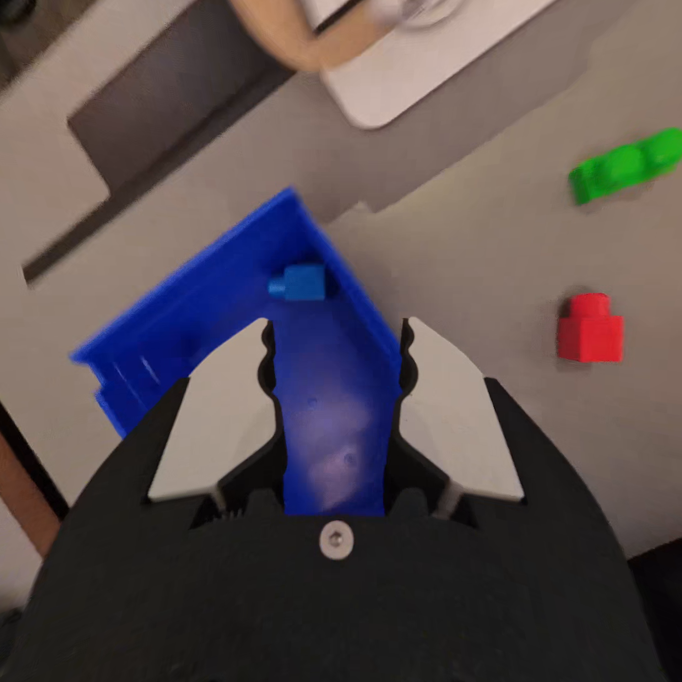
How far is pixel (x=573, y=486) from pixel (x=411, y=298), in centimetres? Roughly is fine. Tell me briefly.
Approximately 24cm.
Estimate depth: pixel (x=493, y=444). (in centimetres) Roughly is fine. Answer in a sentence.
It's 7cm away.
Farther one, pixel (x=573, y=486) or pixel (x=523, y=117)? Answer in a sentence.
Pixel (x=523, y=117) is the more distant one.
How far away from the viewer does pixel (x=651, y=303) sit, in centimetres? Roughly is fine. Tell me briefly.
Approximately 26cm.
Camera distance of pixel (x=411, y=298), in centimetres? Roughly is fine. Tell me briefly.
28cm, roughly.
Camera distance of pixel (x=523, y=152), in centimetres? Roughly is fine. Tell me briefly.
Around 26cm.
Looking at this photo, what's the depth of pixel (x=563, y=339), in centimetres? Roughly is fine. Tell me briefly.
Looks like 26cm.
